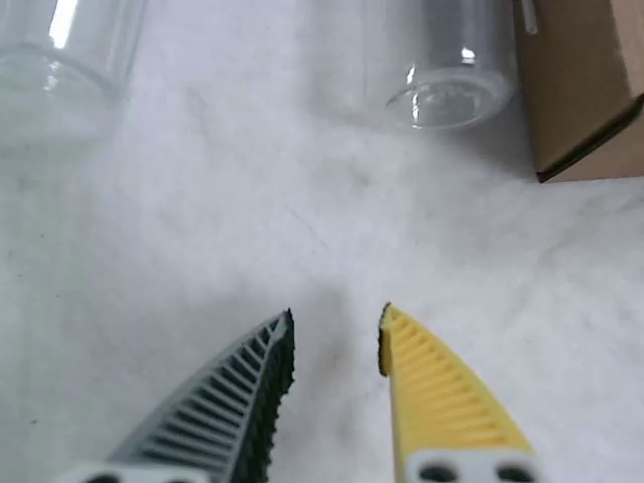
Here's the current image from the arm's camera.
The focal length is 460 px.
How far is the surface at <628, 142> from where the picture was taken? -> roughly 14.7cm
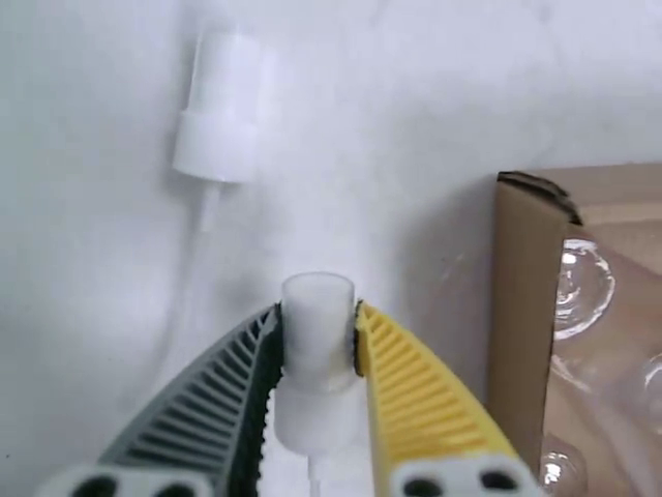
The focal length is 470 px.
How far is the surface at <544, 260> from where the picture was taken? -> roughly 12.7cm
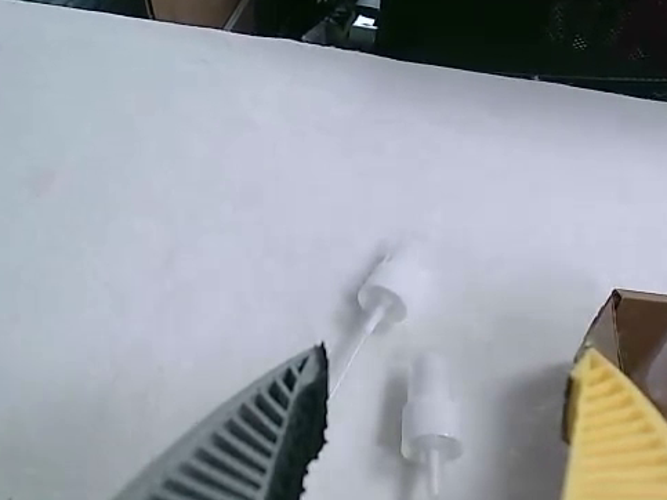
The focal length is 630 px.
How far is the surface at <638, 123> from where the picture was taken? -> roughly 35.3cm
